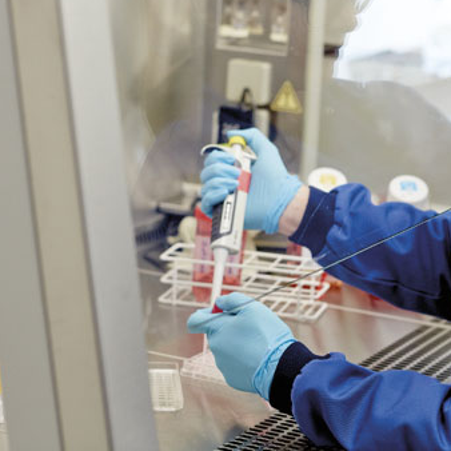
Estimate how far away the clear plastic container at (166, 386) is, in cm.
116.0
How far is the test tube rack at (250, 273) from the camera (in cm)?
127.6
